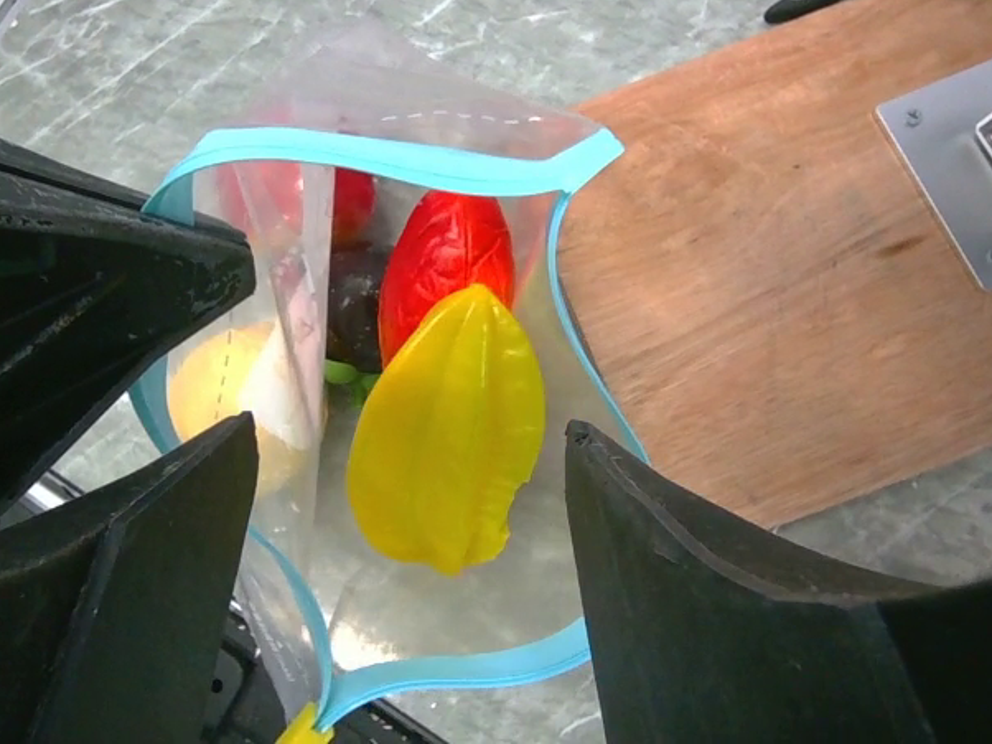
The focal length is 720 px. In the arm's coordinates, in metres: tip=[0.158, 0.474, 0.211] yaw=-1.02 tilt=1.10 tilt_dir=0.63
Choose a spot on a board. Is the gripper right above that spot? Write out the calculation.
Board: at (793, 282)
Where the gripper would land: (454, 459)
Gap right in the picture ≈ 0.143 m
Gap up in the picture ≈ 0.086 m
Picture right, in the arm's axes = (cos(yaw), sin(yaw)) = (cos(-1.02), sin(-1.02)) = (0.523, -0.852)
Picture up, in the arm's axes = (-sin(yaw), cos(yaw)) = (0.852, 0.523)
Move = gap right * picture right + gap up * picture up = 0.143 * (0.523, -0.852) + 0.086 * (0.852, 0.523) = (0.148, -0.077) m
Target = tip + move = (0.158, 0.474) + (0.148, -0.077) = (0.306, 0.397) m
Length of the move = sqrt(0.148^2 + (-0.077)^2) = 0.167 m
Lined up (within 0.02 m)? 0.167 >= 0.02, so no
